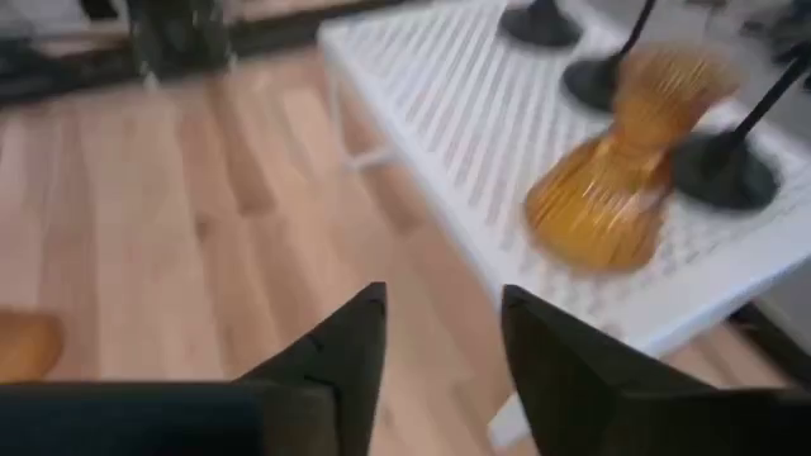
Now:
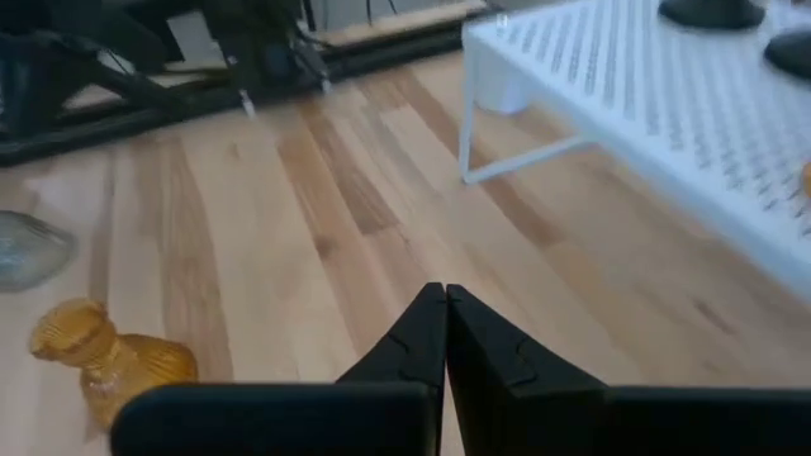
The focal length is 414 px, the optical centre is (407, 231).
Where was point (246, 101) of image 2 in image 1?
[148, 74]
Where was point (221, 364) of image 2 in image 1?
[88, 335]
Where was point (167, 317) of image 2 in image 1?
[41, 291]
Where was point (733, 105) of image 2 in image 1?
[515, 124]
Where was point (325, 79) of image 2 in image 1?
[231, 54]
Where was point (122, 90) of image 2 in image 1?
[5, 57]
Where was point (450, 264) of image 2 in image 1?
[315, 246]
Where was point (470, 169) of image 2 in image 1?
[351, 154]
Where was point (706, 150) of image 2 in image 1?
[471, 166]
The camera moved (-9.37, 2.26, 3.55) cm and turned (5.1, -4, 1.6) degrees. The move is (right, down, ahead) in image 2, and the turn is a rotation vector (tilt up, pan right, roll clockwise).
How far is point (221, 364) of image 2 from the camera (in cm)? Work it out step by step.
Same point in image 1: (88, 335)
Lens distortion: small
With the camera's turn undone = (88, 335) rotated by (-5.1, 4, -1.6) degrees = (127, 377)
Disparity in x = 127 - 221 = -94 px
Pixels from centre = 127 - 407 = -280 px
Depth = (focal length * move right - pixels from centre * move ahead) / disparity = (414 * (-9.37) - (-280) * 3.55) / (-94) = (-3879.18 - (-994)) / (-94) = -2885.18 / (-94) = 30.7 cm
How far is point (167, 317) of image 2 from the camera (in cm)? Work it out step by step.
Same point in image 1: (41, 291)
Lens distortion: small
With the camera's turn undone = (41, 291) rotated by (-5.1, 4, -1.6) degrees = (86, 334)
Disparity in x = 86 - 167 = -81 px
Pixels from centre = 86 - 407 = -321 px
Depth = (focal length * move right - pixels from centre * move ahead) / disparity = (414 * (-9.37) - (-321) * 3.55) / (-81) = (-3879.18 - (-1139.55)) / (-81) = -2739.63 / (-81) = 33.8 cm
